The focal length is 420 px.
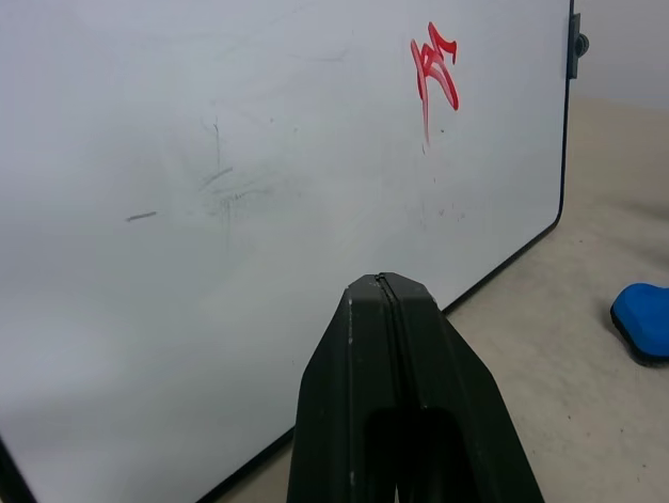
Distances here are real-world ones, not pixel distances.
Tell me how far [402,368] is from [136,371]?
7.2 centimetres

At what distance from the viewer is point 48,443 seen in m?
0.093

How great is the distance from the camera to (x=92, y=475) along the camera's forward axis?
10.0 centimetres

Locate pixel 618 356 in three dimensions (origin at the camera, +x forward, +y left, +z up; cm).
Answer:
(18.3, -12.5, -4.6)

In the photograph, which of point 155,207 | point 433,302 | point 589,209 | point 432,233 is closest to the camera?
point 433,302

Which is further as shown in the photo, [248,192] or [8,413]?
[248,192]

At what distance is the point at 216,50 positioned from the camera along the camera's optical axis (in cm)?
10.1

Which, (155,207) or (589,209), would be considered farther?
(589,209)

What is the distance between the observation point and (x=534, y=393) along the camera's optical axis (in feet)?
0.553

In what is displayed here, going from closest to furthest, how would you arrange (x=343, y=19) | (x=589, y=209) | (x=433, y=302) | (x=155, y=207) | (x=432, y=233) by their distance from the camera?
1. (x=433, y=302)
2. (x=155, y=207)
3. (x=343, y=19)
4. (x=432, y=233)
5. (x=589, y=209)

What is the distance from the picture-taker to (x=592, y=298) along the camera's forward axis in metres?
0.215

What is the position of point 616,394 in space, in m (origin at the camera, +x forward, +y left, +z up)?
(0.167, -0.114, -0.058)

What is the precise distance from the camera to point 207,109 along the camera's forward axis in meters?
0.103

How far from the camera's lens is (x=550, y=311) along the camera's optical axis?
0.208 meters

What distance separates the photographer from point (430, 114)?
0.158 meters

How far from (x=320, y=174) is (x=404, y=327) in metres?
0.071

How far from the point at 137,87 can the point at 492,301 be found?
18.5 cm

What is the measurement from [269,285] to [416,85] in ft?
0.289

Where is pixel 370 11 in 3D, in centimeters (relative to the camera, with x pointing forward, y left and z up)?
(12.9, -1.1, 7.4)

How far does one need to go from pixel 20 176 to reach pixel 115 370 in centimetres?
4.8

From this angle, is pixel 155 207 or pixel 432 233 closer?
pixel 155 207

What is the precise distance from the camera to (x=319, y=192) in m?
0.130
